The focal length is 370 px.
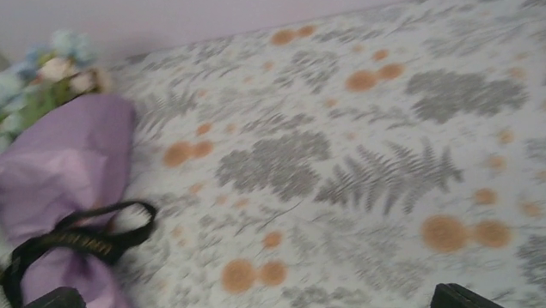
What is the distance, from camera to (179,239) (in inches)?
17.59

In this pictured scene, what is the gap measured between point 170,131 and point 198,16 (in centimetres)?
22.5

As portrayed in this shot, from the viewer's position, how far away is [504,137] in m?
0.405

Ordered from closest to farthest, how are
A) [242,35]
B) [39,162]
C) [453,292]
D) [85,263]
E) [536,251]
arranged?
[453,292] < [536,251] < [85,263] < [39,162] < [242,35]

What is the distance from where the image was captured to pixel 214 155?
1.689 ft

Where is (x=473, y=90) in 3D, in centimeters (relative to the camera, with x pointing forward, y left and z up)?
(45.3, -23.7, 7.5)

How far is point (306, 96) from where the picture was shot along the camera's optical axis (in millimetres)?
530

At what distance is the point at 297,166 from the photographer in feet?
1.512

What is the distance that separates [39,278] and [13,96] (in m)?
0.286

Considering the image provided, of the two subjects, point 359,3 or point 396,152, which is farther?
point 359,3

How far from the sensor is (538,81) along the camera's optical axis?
434mm

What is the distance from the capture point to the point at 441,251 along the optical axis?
1.155 feet

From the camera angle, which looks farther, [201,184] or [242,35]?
[242,35]

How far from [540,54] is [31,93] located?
663 mm

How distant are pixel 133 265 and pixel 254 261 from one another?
0.160 m

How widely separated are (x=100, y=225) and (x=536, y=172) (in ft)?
1.621

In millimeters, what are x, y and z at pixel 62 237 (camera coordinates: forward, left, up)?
(412, 246, -97)

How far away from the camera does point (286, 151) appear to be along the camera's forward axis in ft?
1.578

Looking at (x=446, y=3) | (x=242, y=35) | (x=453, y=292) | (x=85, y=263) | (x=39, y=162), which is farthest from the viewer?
(x=242, y=35)

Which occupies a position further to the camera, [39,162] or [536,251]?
[39,162]

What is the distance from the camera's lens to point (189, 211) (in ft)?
1.537

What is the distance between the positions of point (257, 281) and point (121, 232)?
189mm

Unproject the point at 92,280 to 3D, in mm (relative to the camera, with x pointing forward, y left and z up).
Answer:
(392, 201, -142)
